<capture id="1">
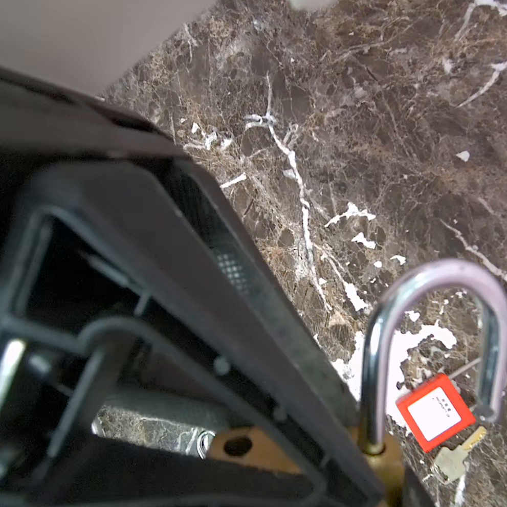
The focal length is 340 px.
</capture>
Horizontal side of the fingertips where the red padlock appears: right
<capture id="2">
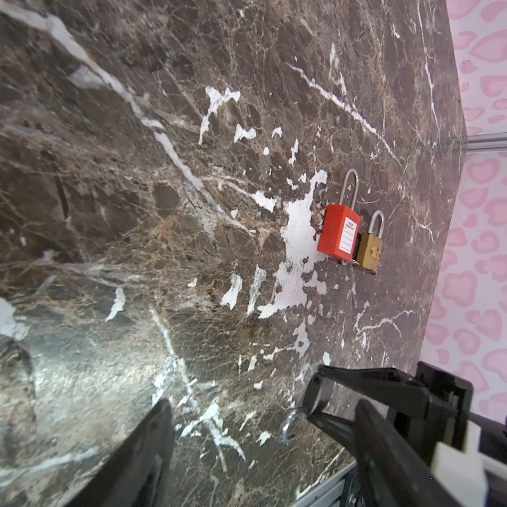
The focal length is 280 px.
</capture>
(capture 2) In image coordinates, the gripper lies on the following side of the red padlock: left.
